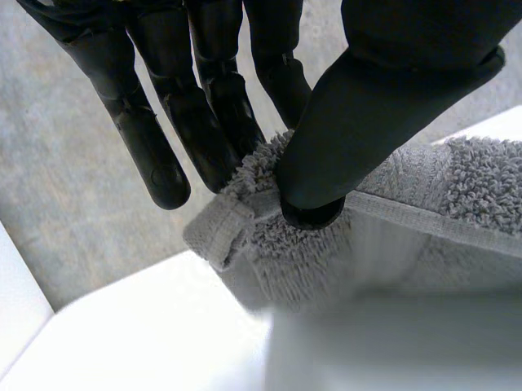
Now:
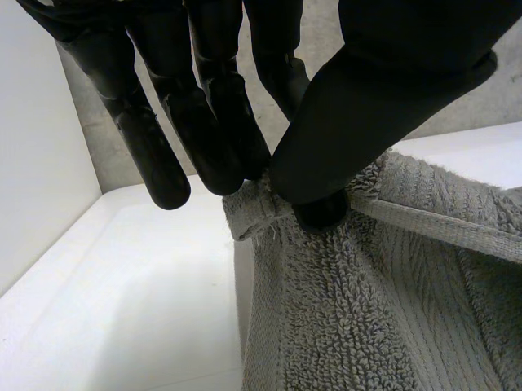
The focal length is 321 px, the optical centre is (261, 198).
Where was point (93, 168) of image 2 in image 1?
[39, 287]
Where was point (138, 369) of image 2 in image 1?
out of view
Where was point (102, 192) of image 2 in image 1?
[54, 310]
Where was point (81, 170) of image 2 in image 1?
[20, 297]
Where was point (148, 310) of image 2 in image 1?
out of view
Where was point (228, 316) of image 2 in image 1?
out of view
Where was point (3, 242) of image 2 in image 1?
out of view
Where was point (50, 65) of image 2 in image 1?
out of view
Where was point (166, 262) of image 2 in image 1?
out of view
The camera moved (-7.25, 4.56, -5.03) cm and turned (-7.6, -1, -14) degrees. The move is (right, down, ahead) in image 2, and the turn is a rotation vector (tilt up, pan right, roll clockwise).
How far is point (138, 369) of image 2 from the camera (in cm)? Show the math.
Match in image 1: out of view, so can't triangulate
Depth by eye ≈ 21.2 cm
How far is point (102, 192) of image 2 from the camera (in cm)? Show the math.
Match in image 1: (54, 310)
Lens distortion: small
With the camera's turn undone = (54, 310) rotated by (7.6, 1, 14) degrees = (52, 214)
Shift in x = 52 − 102 = -50 px
Pixels from centre = 52 − 261 = -209 px
Depth = (focal length × move right − pixels from centre × move ahead) ÷ shift = (321 × (-7.25) − (-209) × (-5.03)) ÷ (-50) = (-2327.25 − 1051.27) ÷ (-50) = -3378.52 ÷ (-50) = 67.6 cm
